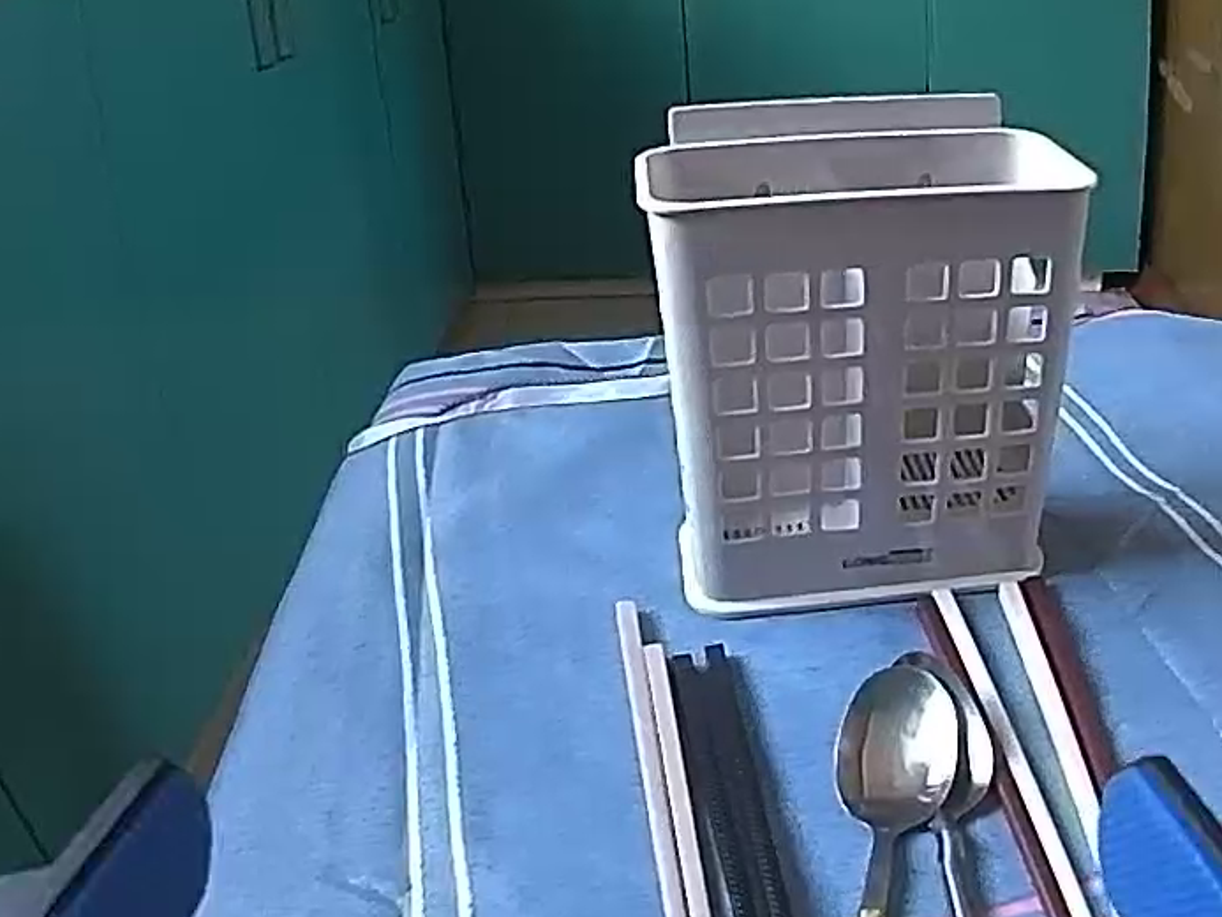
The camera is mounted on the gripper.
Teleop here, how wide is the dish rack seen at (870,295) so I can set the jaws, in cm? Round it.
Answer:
Around 13 centimetres across.
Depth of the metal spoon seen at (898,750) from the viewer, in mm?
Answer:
Maybe 308 millimetres.
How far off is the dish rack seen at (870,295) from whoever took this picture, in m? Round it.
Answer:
Roughly 0.33 metres.
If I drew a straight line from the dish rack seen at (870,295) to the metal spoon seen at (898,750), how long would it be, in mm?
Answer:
That's roughly 139 millimetres.
